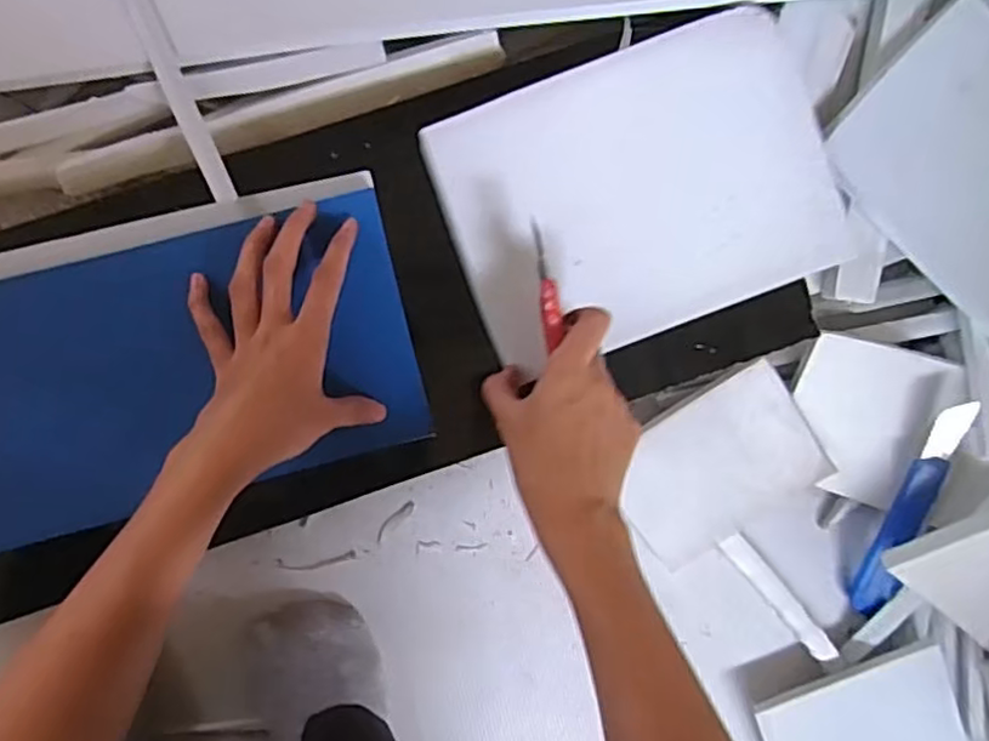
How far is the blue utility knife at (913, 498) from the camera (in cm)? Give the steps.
Opposite edges: (972, 401), (859, 617)
True size across the line of sight ~ 16.8 cm
Size in pixels = sqrt((972 - 859)**2 + (617 - 401)**2) = 244 px
Focal length ~ 750 px
Distance from the camera = focal length * true size / size in pixels = 750 * 16.8 / 244 = 51.6 cm
